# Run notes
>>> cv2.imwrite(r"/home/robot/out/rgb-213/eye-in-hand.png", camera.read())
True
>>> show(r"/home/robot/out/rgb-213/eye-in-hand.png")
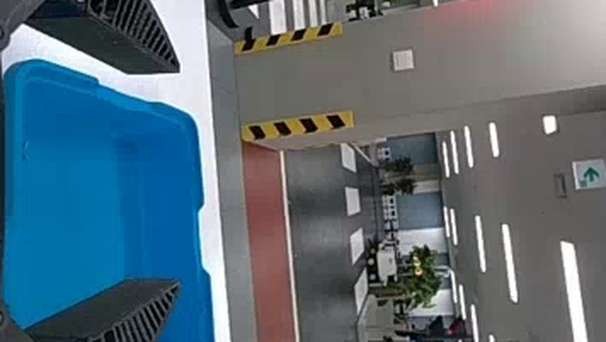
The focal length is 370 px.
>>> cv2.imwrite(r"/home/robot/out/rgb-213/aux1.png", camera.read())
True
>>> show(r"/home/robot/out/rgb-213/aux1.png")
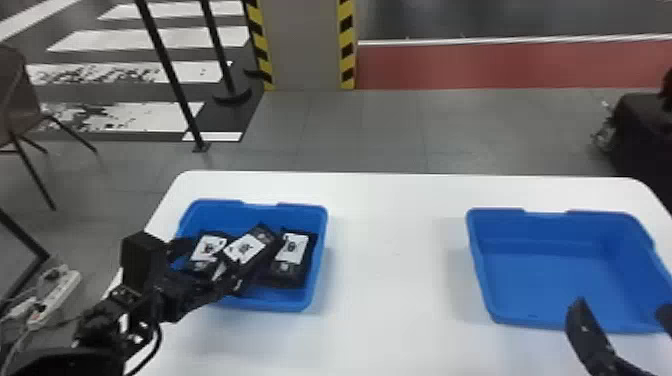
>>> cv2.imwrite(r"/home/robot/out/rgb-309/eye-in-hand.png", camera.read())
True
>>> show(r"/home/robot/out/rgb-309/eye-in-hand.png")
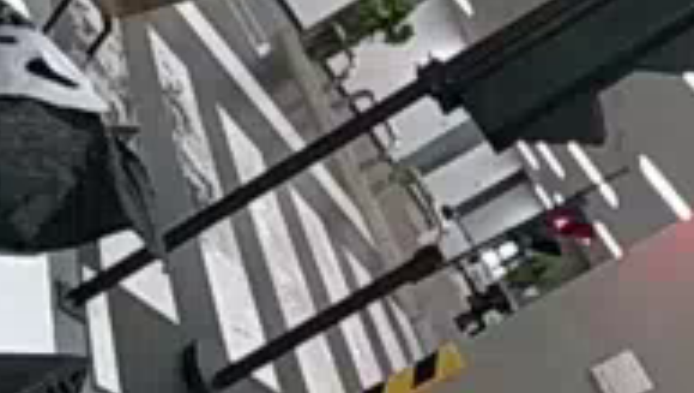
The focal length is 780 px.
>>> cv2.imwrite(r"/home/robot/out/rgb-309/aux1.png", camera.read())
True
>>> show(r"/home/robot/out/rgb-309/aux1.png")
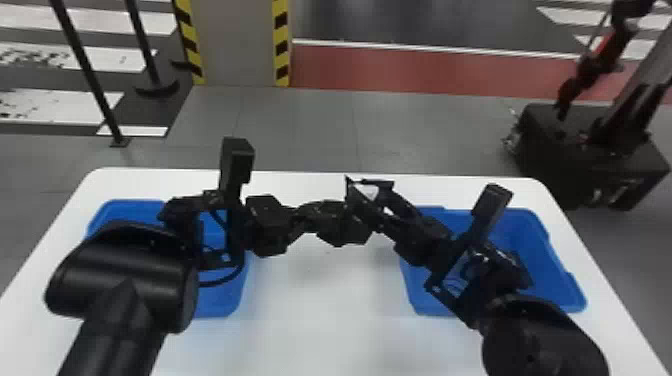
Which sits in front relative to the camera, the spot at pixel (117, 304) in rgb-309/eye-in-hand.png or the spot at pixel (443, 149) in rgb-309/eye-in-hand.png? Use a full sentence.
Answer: Looking at the spot at pixel (117, 304) in rgb-309/eye-in-hand.png and the spot at pixel (443, 149) in rgb-309/eye-in-hand.png, what sits nearer the lens is the spot at pixel (117, 304) in rgb-309/eye-in-hand.png.
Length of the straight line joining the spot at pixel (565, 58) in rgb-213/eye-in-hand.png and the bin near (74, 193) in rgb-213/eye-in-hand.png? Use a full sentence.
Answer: A string stretched from the spot at pixel (565, 58) in rgb-213/eye-in-hand.png to the bin near (74, 193) in rgb-213/eye-in-hand.png would measure 257cm.
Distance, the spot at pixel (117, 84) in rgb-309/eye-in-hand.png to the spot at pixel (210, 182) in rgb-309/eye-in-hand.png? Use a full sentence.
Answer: The vector from the spot at pixel (117, 84) in rgb-309/eye-in-hand.png to the spot at pixel (210, 182) in rgb-309/eye-in-hand.png has a length of 73cm.
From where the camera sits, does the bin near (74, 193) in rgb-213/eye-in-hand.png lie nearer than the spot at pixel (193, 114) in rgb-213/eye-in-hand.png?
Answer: yes
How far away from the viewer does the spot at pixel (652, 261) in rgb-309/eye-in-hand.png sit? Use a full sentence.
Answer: From where the picture was taken, the spot at pixel (652, 261) in rgb-309/eye-in-hand.png is about 229cm away.
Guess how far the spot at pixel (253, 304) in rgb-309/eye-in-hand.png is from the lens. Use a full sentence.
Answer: The estimated depth of the spot at pixel (253, 304) in rgb-309/eye-in-hand.png from the camera is 349cm.
